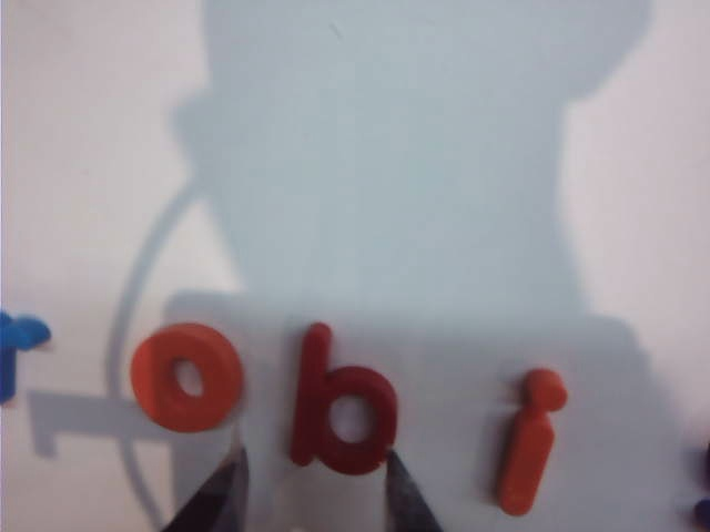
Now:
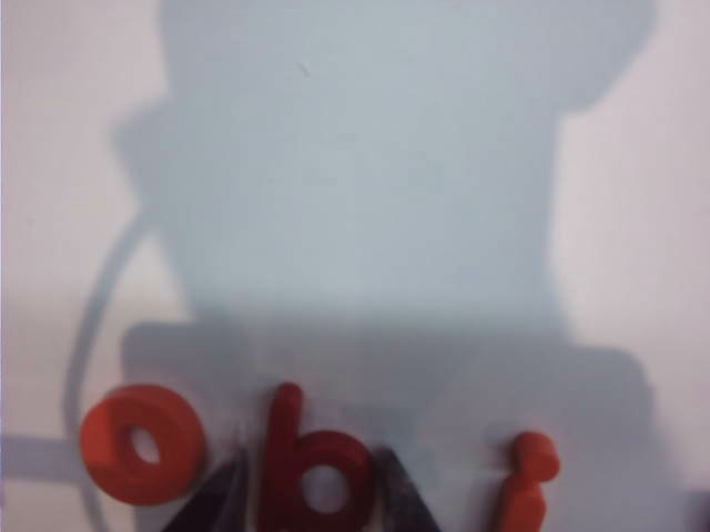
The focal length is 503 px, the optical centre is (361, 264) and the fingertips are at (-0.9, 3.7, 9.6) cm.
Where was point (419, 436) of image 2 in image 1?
[438, 372]
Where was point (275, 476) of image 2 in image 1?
[306, 405]
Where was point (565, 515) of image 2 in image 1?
[572, 442]
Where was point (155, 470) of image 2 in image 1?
[199, 400]
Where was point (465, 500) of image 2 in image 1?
[480, 429]
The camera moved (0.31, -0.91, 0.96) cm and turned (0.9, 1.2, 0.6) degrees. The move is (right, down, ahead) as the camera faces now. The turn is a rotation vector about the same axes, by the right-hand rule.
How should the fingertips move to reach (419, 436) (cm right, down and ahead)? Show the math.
In image 1: (438, 372)
Lens distortion: small
With the camera's turn undone = (438, 372) rotated by (-0.9, -1.2, -0.6) degrees = (429, 379)
Shift in y = 379 − 436 = -57 px
Pixels from centre = 379 − 264 = 115 px
Depth = (focal length × move down − pixels from centre × move ahead) / shift = (503 × (-0.91) − 115 × 0.96) / (-57) = (-457.73 − 110.4) / (-57) = -568.13 / (-57) = 10.0 cm
Right of the camera = (x − centre x) × depth / focal length = (419 − 361) × 10.0 / 503 = 1.2 cm
Down from the camera = (y − centre y) × depth / focal length = (436 − 264) × 10.0 / 503 = 3.4 cm
Offset = (right, down, depth) − fingertips = (1.2, 3.4, 10.0) − (-0.9, 3.7, 9.6) = (2.1, -0.3, 0.4) cm
If I closed now, would that point be between the fingertips? maybe
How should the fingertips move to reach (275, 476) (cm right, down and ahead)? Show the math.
In image 1: (306, 405)
Lens distortion: small
With the camera's turn undone = (306, 405) rotated by (-0.9, -1.2, -0.6) degrees = (297, 415)
Shift in y = 415 − 476 = -61 px
Pixels from centre = 415 − 264 = 151 px
Depth = (focal length × move down − pixels from centre × move ahead) / shift = (503 × (-0.91) − 151 × 0.96) / (-61) = (-457.73 − 144.96) / (-61) = -602.69 / (-61) = 9.9 cm
Right of the camera = (x − centre x) × depth / focal length = (275 − 361) × 9.9 / 503 = -1.7 cm
Down from the camera = (y − centre y) × depth / focal length = (476 − 264) × 9.9 / 503 = 4.2 cm
Offset = (right, down, depth) − fingertips = (-1.7, 4.2, 9.9) − (-0.9, 3.7, 9.6) = (-0.8, 0.5, 0.3) cm
If I closed now, would that point be between the fingertips? yes
